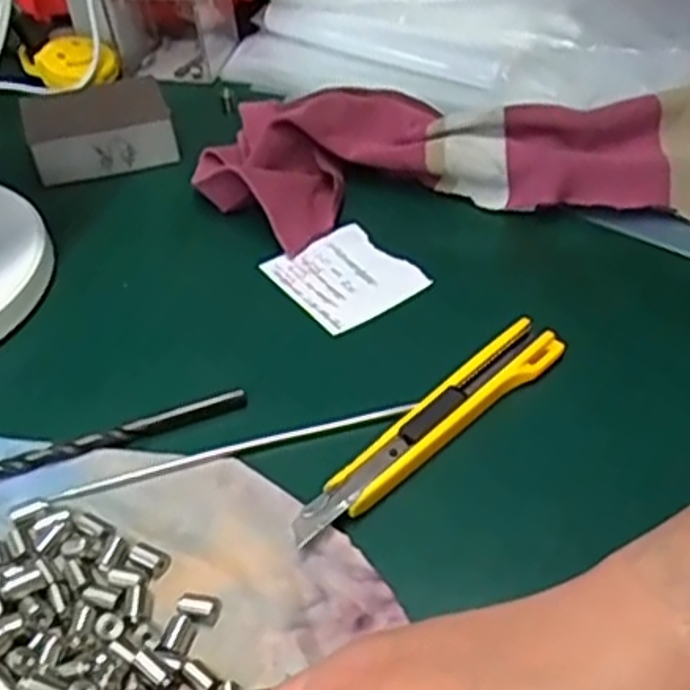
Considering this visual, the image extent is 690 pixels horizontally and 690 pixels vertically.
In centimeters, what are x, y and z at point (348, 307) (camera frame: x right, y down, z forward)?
(0.2, -1.5, 38.2)

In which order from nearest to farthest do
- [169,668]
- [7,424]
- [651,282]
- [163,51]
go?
[169,668] → [651,282] → [7,424] → [163,51]

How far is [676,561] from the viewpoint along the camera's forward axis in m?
0.20

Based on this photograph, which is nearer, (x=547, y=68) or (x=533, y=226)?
(x=533, y=226)

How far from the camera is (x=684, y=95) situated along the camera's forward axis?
0.42 m

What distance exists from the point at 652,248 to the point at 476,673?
26.8 centimetres

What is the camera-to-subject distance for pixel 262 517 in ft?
1.00

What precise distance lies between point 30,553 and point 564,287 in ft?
0.81

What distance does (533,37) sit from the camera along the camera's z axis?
49.6 centimetres

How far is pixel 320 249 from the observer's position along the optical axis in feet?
1.36

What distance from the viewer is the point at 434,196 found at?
0.44 meters

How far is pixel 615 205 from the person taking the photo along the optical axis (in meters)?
0.41

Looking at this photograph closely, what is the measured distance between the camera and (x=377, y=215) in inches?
17.44

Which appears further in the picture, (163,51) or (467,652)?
(163,51)

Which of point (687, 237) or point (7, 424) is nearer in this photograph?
point (687, 237)

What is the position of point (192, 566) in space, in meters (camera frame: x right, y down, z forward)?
(-0.049, 0.072, 0.293)

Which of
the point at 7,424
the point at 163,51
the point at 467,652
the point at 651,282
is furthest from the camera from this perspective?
the point at 163,51

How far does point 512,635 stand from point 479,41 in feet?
1.27

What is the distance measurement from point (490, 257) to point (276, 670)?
9.03 inches

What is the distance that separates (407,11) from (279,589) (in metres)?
0.36

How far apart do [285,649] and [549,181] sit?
0.821 feet

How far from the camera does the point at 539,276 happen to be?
41.1 centimetres

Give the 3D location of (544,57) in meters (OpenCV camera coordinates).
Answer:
(0.109, -0.156, 0.490)
